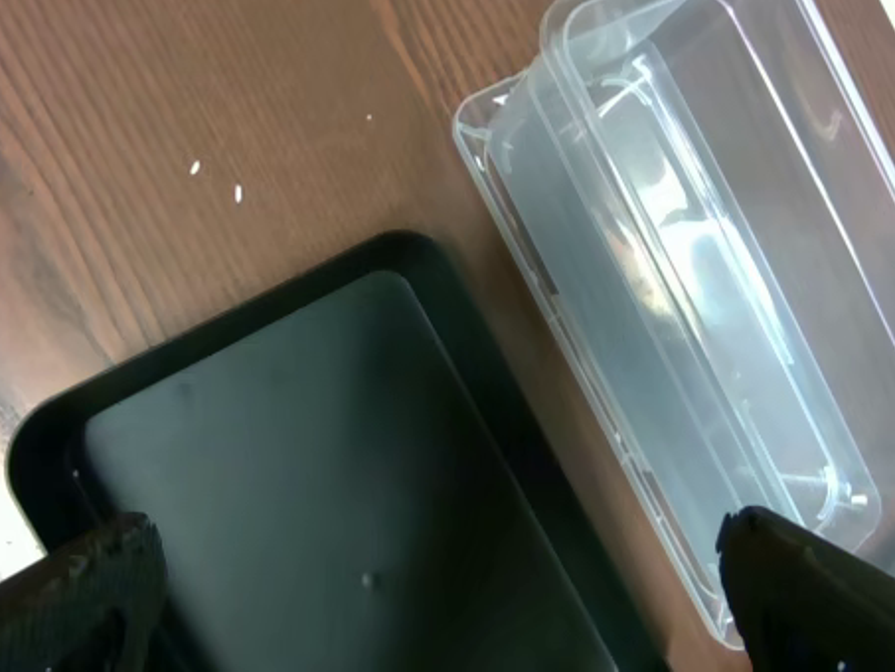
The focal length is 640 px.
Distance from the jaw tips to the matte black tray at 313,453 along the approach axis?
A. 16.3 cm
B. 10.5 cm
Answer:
A.
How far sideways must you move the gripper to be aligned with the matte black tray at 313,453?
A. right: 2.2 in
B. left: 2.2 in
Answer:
B.
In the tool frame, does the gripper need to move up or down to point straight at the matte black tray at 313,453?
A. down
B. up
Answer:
A.
